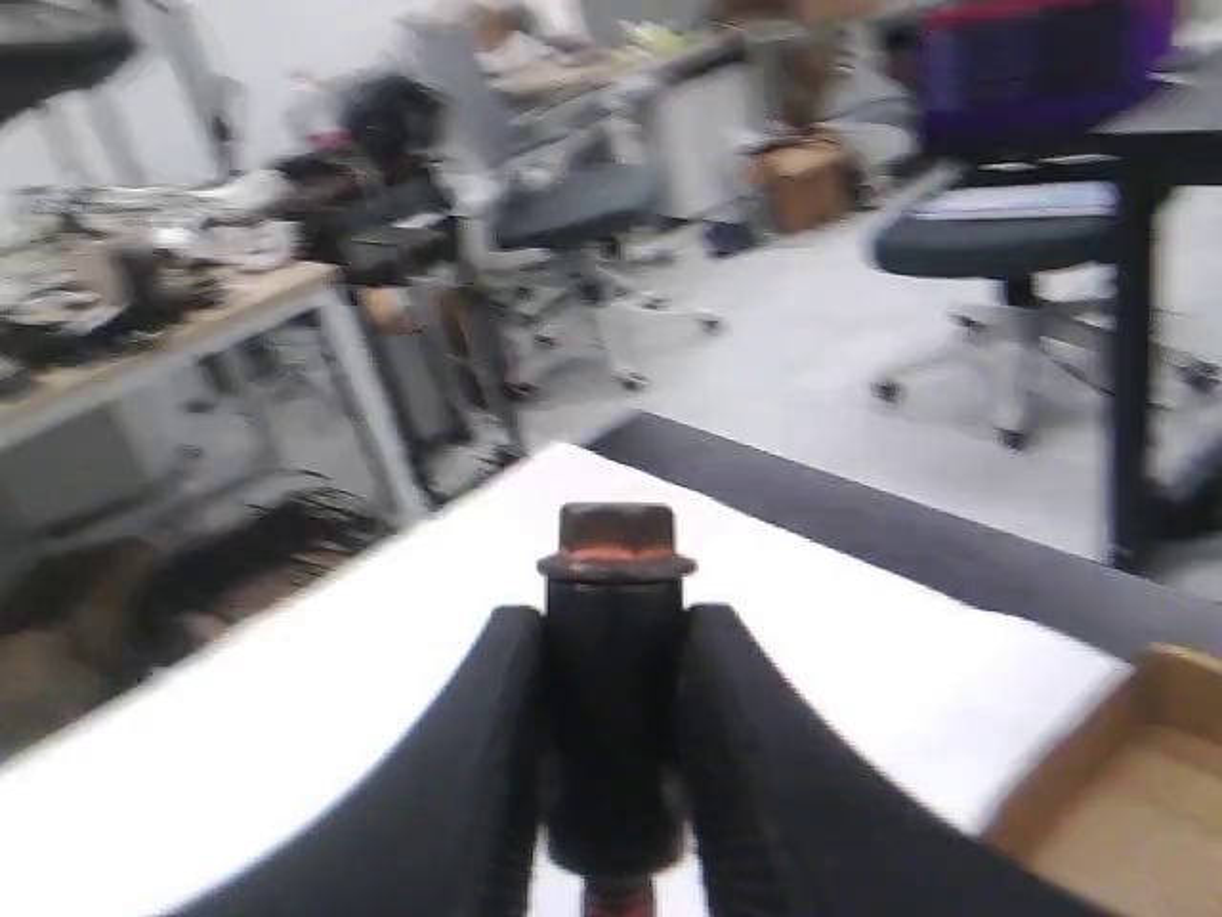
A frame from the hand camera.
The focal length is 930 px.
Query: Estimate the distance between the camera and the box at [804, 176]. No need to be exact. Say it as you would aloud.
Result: Three hundred thirty-one centimetres
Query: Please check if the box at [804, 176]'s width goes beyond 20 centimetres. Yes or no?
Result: Yes
